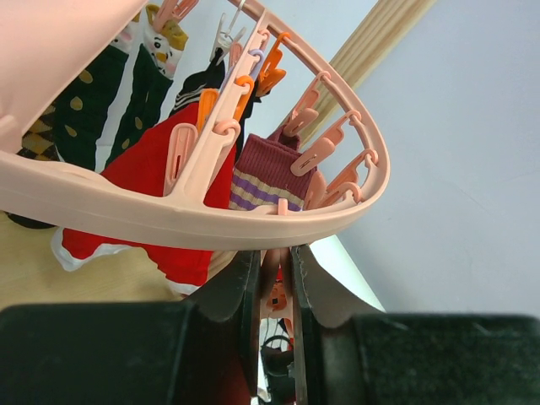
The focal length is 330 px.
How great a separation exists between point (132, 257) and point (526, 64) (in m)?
0.773

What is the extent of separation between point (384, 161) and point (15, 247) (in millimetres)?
485

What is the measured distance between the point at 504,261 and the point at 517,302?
8.3cm

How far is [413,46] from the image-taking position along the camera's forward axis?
2.383 ft

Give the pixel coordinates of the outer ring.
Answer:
(169, 215)

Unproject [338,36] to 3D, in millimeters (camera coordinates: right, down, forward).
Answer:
(139, -360, 708)

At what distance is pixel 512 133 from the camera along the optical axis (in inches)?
24.64

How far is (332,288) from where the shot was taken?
0.088 metres

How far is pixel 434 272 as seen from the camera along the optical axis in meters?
0.756

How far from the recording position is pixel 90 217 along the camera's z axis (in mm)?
90

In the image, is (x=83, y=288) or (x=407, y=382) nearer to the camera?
(x=407, y=382)

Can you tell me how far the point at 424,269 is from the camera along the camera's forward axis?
77.2 cm

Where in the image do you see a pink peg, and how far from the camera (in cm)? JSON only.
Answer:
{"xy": [278, 257], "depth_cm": 13.0}

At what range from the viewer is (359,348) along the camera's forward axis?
1.47 inches

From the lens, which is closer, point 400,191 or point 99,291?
point 99,291

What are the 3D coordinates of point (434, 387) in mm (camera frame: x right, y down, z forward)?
(14, 16, 28)

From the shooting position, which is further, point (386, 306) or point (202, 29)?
point (386, 306)

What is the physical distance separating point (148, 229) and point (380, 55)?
1.181 ft

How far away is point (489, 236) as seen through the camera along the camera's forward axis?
673 mm
